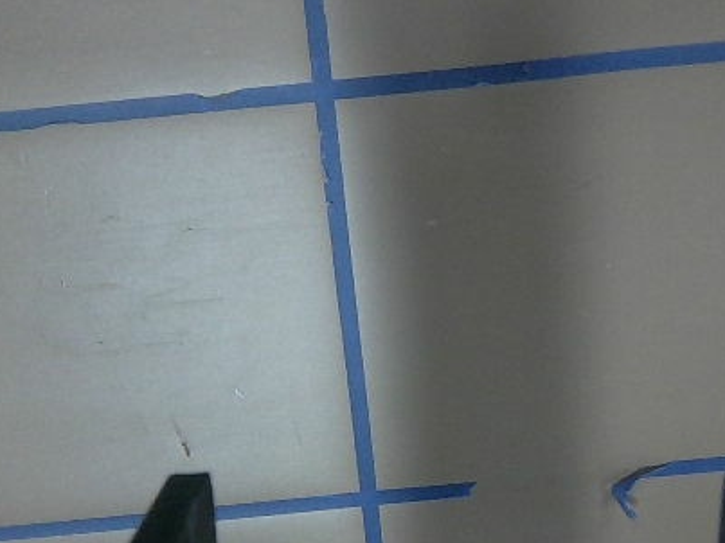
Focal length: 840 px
Along the camera's viewing axis, point (679, 436) is 47.7 centimetres out.
The estimated depth of point (250, 450) from the camera is 48.2 centimetres.
In camera coordinates, point (716, 396) has a depth of 46.8 centimetres.
